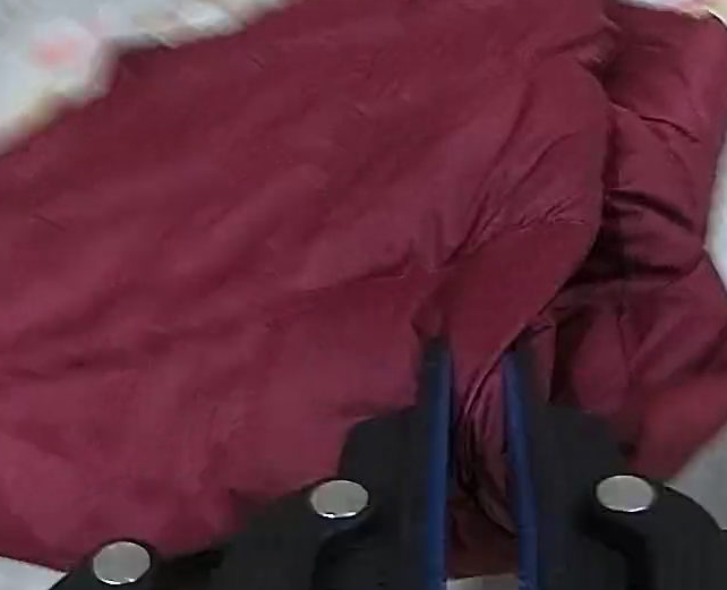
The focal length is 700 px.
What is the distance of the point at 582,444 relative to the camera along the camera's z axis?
90mm

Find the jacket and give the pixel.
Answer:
[238, 196]

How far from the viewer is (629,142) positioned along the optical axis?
0.561ft

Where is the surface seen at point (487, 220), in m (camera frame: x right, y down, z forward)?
(0.031, -0.018, 0.171)

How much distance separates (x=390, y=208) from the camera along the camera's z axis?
188mm

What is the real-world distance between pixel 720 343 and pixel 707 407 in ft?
0.058

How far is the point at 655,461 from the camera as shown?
140 millimetres

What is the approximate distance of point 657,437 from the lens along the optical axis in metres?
0.140

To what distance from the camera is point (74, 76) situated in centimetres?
55.4

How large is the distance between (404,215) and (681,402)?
0.086 m

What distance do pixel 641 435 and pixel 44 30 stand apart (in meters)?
0.669

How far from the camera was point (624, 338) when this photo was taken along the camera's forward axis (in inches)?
6.00

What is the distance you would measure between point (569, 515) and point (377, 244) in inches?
4.68

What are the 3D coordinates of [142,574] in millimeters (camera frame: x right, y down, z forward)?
(-25, 31, 71)

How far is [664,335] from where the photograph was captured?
0.150m
